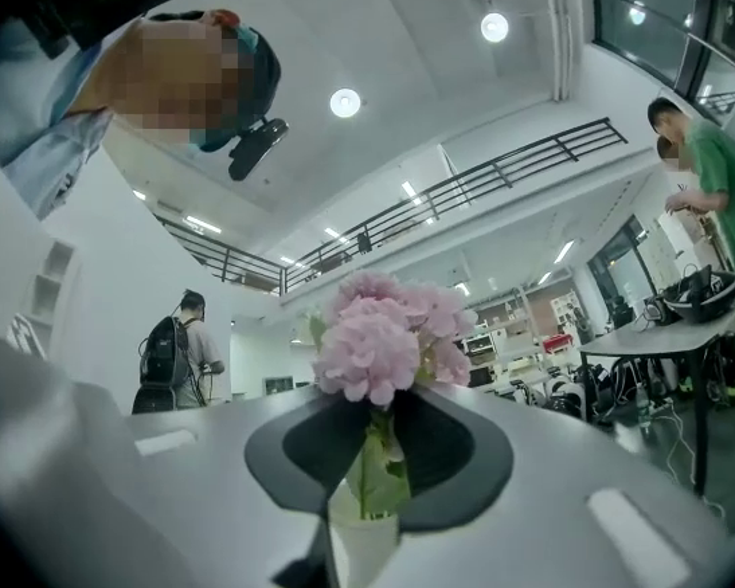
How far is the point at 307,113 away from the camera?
125.64 inches

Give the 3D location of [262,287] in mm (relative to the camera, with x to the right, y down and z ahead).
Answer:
(-2504, -116, 4636)

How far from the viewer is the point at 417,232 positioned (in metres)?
2.877

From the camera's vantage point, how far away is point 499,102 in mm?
2495

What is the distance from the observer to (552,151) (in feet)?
6.619

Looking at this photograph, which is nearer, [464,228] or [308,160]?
[464,228]

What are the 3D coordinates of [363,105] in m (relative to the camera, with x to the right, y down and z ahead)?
(-0.165, -3.706, 3.067)

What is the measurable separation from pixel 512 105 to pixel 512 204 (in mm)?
2632

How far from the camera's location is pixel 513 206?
7.155 feet

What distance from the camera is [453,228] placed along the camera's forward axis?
2.623 m

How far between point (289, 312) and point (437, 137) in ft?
15.863

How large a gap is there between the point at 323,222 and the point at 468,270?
4.804m

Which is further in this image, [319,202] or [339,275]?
[319,202]

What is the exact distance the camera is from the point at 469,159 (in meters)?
2.962

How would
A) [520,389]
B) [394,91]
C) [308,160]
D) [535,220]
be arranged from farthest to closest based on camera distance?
[308,160] > [394,91] > [535,220] > [520,389]

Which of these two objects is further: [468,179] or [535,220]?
[468,179]

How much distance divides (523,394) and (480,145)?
404.3 cm

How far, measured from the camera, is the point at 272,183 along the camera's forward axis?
457.3 centimetres

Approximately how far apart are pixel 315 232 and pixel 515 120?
21.181ft

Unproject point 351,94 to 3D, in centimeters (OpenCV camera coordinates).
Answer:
(-33.7, -315.8, 238.8)

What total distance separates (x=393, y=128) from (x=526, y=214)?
3.175 meters

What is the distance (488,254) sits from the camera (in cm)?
311.1

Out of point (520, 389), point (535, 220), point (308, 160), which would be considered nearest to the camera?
point (520, 389)
